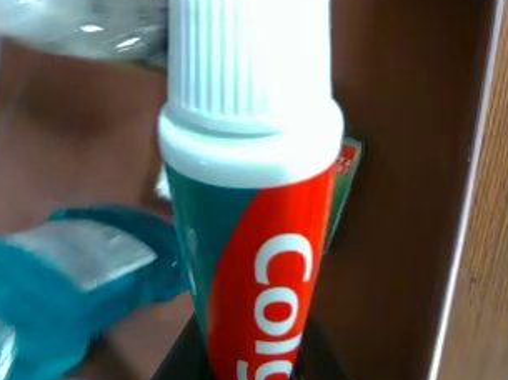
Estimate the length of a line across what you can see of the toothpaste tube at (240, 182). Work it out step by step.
Physical span: about 1.9 cm
Edges: (170, 182), (333, 182)
Span in pixels = 333 - 170 = 163 px
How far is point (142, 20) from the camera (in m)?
0.18
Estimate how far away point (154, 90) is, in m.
0.29
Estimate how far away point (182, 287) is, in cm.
26.7
